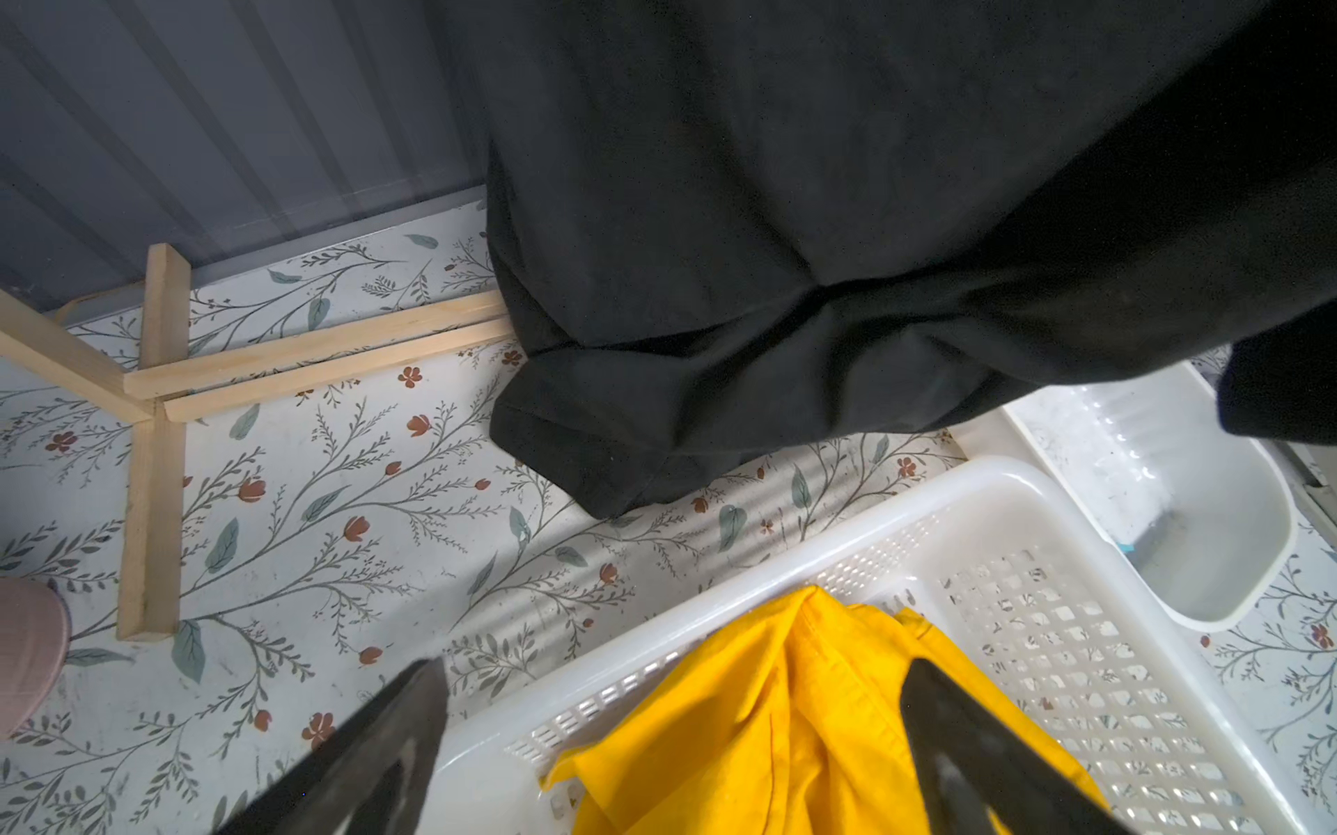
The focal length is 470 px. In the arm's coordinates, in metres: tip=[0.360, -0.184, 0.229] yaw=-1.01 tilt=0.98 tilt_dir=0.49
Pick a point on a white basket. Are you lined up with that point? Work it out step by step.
White basket: pixel (982, 549)
Where the gripper would land, going straight down: (636, 687)
Offset right in the image ≈ 0.205 m
Offset up in the image ≈ 0.069 m
Image right, in the arm's axes = (cos(yaw), sin(yaw)) = (cos(-1.01), sin(-1.01)) = (0.532, -0.847)
Image up, in the arm's axes = (-sin(yaw), cos(yaw)) = (0.847, 0.532)
Move = offset right × image right + offset up × image up = 0.205 × (0.532, -0.847) + 0.069 × (0.847, 0.532) = (0.168, -0.137) m
New position = tip + move = (0.360, -0.184) + (0.168, -0.137) = (0.528, -0.321) m
Length of the move = √(0.168² + (-0.137)²) = 0.217 m
Lined up (within 0.02 m)? 0.217 ≥ 0.02, so no
